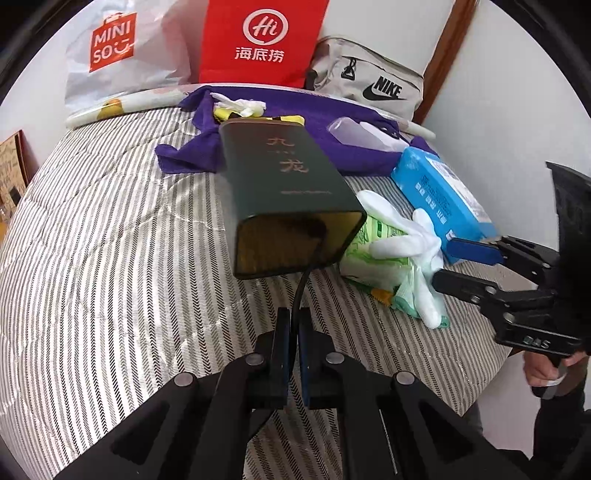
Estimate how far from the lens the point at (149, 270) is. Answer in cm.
Close to 13.7 centimeters.
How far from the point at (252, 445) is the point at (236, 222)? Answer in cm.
The distance is about 12.5 centimeters.
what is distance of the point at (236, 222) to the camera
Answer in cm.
Close to 10.8 centimeters.
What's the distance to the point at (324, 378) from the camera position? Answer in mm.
72 millimeters or so.
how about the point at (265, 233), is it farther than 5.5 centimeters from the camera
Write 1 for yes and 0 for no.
1
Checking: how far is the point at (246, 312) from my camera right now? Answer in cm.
It's about 14.1 centimeters away.
